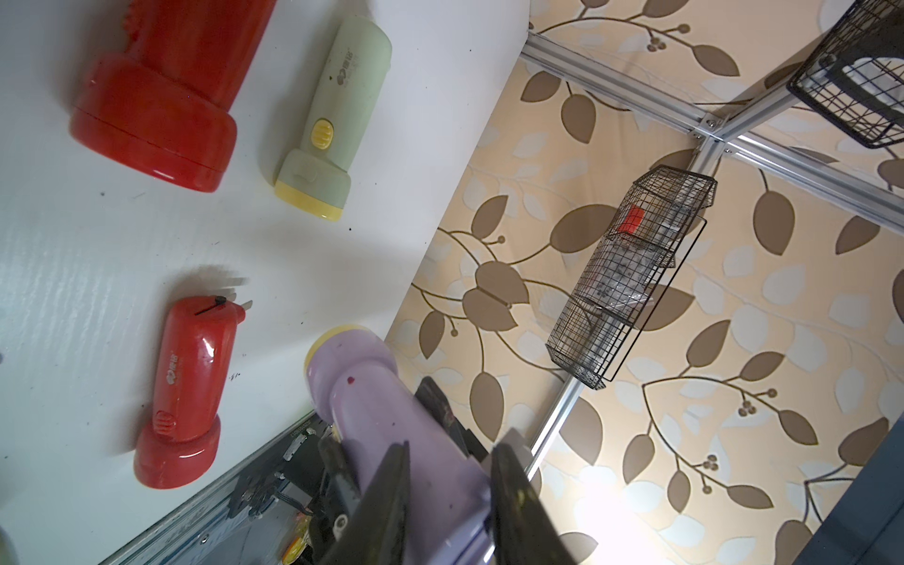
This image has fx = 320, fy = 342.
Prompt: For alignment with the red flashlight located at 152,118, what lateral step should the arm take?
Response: It's 0.108 m left.

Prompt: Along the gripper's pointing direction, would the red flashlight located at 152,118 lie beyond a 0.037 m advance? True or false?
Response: true

